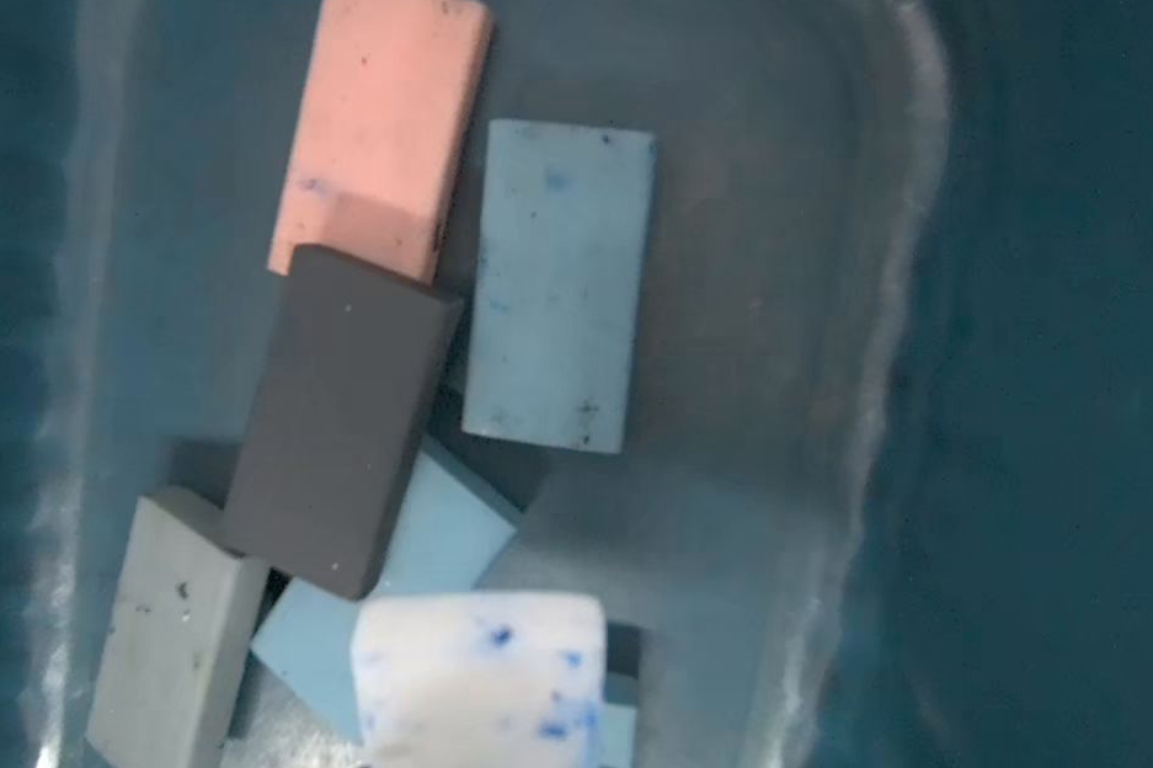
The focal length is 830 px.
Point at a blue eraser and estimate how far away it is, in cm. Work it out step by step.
Position in the image: (569, 179)
Opposite edges: (478, 278), (638, 294)
Apparent size = √((638 − 478)² + (294 − 278)²) = 161 px
True size ≈ 2.4 cm
Depth = focal length × true size ÷ apparent size = 830 × 2.4 ÷ 161 = 12.4 cm
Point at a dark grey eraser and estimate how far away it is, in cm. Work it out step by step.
Position in the image: (364, 328)
Opposite edges: (288, 573), (381, 268)
Apparent size = √((381 − 288)² + (573 − 268)²) = 319 px
True size ≈ 4.5 cm
Depth = focal length × true size ÷ apparent size = 830 × 4.5 ÷ 319 = 11.7 cm
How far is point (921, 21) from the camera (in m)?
0.116
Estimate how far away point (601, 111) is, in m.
0.130
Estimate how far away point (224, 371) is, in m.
0.145
